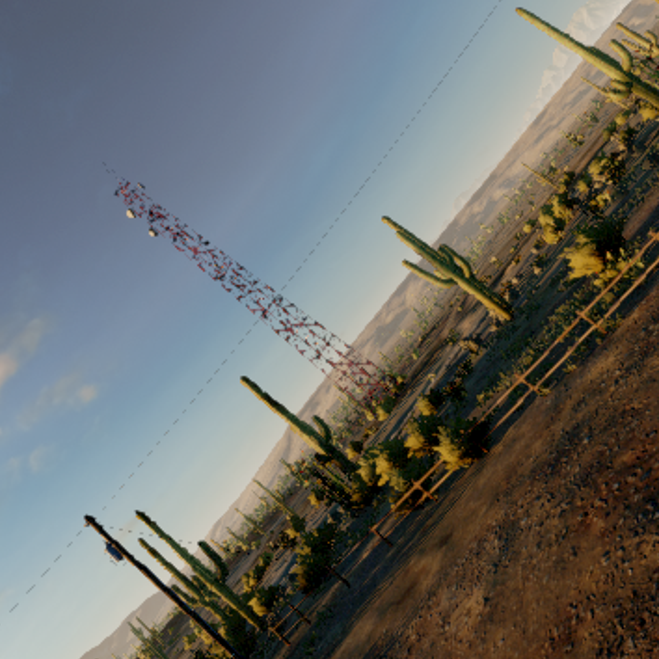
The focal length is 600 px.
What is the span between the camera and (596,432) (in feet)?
36.7

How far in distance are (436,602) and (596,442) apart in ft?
15.6

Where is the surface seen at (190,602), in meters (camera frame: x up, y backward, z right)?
(-18.54, -41.53, -9.53)

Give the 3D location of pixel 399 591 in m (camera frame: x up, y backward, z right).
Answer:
(-6.79, -16.04, 1.81)

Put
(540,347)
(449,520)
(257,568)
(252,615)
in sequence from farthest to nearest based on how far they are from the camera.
(257,568)
(252,615)
(540,347)
(449,520)

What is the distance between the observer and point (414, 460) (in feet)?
67.6

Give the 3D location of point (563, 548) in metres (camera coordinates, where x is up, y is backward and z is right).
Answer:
(-3.20, -9.11, 3.44)

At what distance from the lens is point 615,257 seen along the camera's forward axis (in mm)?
17617

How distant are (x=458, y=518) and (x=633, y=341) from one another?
6272 mm

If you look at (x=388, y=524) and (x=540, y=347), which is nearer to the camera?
(x=540, y=347)

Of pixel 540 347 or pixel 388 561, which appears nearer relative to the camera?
pixel 388 561

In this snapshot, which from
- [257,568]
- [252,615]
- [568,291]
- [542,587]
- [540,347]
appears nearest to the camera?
[542,587]

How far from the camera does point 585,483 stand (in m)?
10.0

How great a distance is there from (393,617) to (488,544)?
13.3 feet

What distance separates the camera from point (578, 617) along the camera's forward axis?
7.61 meters

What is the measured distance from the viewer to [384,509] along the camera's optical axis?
2660 centimetres

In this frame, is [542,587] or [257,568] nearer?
[542,587]

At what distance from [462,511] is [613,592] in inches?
351

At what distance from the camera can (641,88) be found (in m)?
30.1

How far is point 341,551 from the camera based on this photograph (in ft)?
92.9

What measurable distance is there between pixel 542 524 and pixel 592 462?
53.0 inches

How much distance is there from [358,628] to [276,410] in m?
16.3

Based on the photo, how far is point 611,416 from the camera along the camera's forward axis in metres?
11.1
